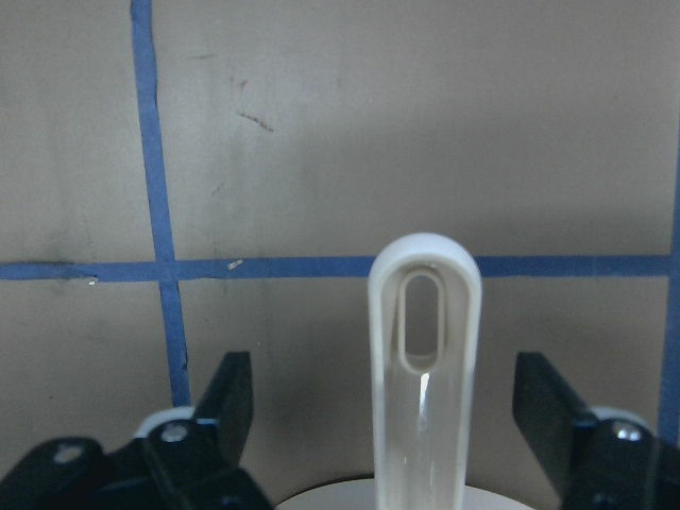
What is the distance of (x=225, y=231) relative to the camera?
0.232m

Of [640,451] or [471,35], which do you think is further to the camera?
[471,35]

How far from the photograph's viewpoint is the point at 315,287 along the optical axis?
0.231 m

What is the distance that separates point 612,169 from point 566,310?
64 millimetres

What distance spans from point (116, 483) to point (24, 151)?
205mm

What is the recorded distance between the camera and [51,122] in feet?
0.770

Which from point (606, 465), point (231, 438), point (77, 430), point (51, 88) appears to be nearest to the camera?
point (606, 465)

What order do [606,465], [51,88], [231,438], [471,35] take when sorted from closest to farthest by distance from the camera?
[606,465], [231,438], [471,35], [51,88]

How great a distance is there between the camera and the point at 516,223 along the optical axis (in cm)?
21.5

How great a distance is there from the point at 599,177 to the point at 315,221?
0.125 m

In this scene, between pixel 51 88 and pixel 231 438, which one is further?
pixel 51 88

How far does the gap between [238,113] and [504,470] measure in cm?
20.7

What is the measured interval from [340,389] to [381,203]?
0.298ft

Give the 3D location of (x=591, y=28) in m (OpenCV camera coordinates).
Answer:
(0.101, -0.093, 0.201)

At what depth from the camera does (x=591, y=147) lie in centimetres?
20.7

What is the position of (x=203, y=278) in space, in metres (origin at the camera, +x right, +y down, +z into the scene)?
(-0.068, 0.012, 0.237)

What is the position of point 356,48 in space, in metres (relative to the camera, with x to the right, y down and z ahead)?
(0.005, -0.089, 0.214)

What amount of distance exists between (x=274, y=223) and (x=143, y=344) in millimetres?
92

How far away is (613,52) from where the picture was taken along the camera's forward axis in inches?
7.93

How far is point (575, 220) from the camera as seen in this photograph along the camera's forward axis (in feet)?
0.696

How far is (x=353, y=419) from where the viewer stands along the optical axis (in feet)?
0.778

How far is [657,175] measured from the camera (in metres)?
0.206
